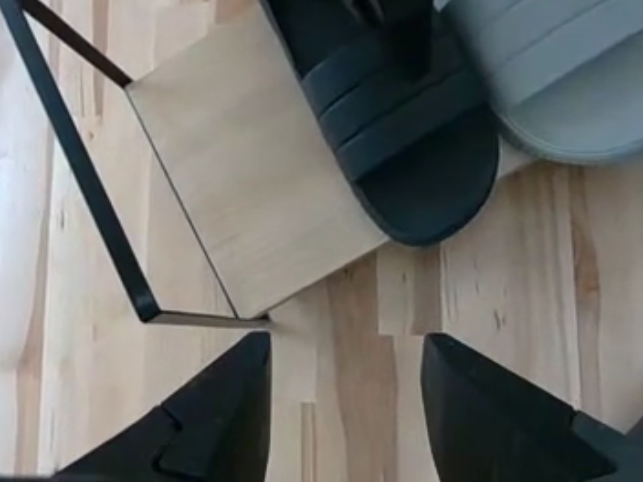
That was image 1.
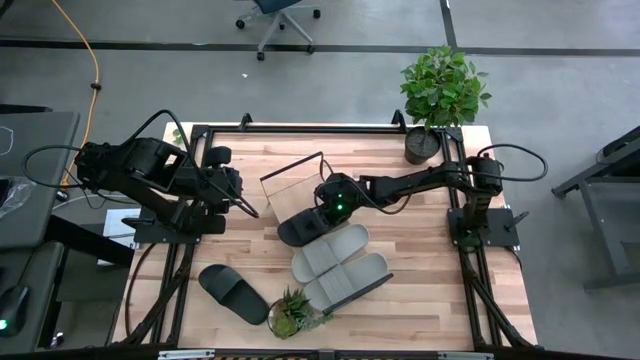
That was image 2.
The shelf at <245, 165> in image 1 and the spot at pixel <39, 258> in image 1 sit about 20.5 centimeters from each other.
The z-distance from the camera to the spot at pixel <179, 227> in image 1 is 46.3 centimeters.
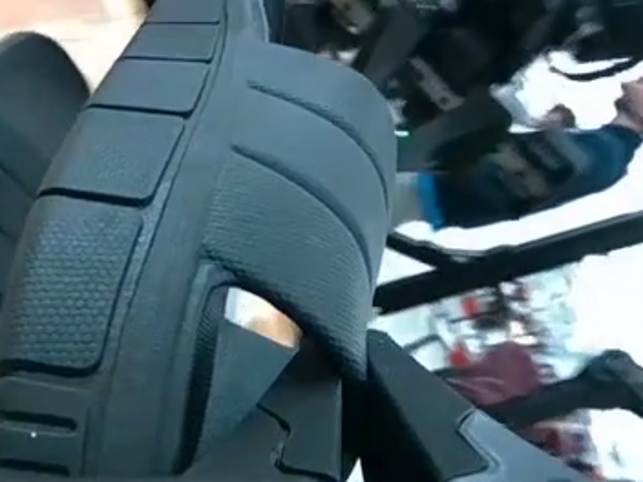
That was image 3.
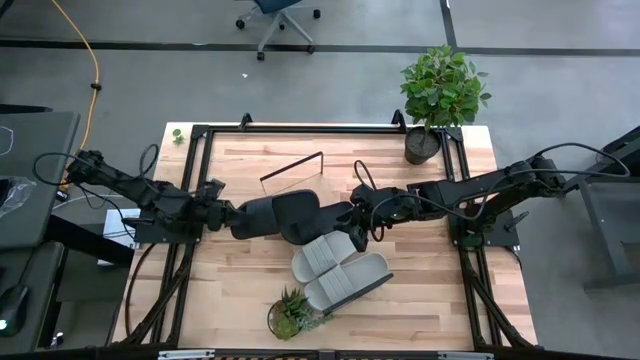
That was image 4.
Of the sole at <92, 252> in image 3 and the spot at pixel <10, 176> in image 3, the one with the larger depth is the spot at pixel <10, 176> in image 3.
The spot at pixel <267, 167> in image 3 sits 9.4 centimeters from the camera.
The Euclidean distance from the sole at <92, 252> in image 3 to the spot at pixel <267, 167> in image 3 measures 3.0 centimeters.
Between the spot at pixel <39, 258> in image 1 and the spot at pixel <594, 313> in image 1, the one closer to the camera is the spot at pixel <594, 313> in image 1.
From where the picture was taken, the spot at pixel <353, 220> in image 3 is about 9.8 centimeters away.
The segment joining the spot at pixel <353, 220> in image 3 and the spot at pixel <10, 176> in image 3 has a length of 21.4 centimeters.
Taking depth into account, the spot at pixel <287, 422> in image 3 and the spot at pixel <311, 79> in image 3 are 6.4 centimeters apart.
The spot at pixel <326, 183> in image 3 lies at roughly 9.7 centimeters from the camera.
